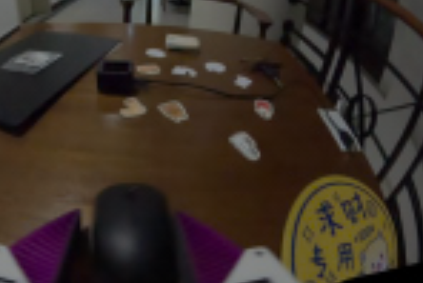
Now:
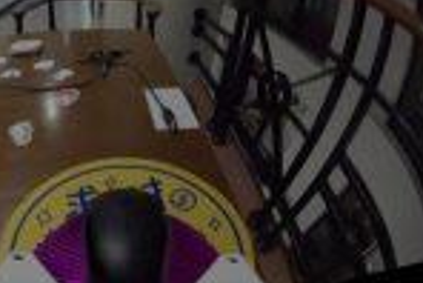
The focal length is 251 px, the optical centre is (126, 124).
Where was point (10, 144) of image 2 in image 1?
[241, 158]
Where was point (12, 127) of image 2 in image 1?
[232, 137]
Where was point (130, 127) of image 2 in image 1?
[326, 147]
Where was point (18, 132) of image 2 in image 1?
[242, 145]
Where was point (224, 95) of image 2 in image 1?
hidden
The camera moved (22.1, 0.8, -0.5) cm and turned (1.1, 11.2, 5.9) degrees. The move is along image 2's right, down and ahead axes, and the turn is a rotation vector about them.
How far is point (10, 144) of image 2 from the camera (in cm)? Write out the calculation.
In image 1: (241, 158)
Lens distortion: too large to triangulate
Depth: about 28.2 cm
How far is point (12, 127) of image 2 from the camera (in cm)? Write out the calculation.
In image 1: (232, 137)
Lens distortion: too large to triangulate
Depth: about 30.7 cm
